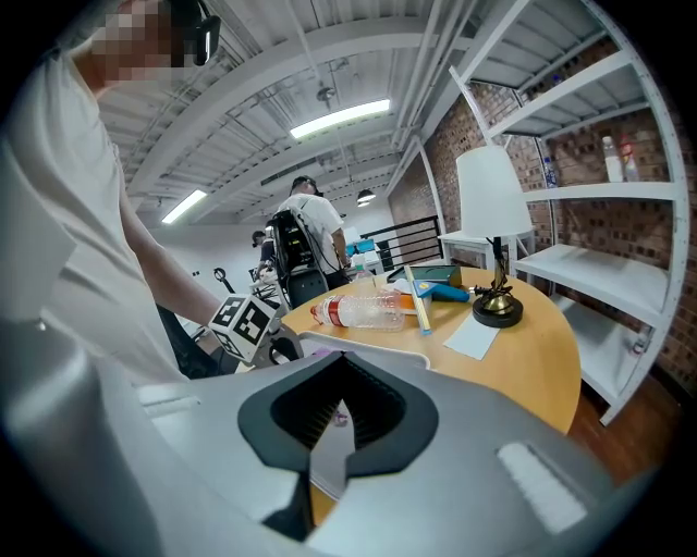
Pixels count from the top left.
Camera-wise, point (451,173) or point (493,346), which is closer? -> point (493,346)
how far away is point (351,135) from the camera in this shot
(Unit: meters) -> 2.35
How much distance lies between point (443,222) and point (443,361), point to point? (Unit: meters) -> 3.16
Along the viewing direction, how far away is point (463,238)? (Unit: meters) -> 1.24
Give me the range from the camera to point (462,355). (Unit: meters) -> 0.27
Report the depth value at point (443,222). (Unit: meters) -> 2.74
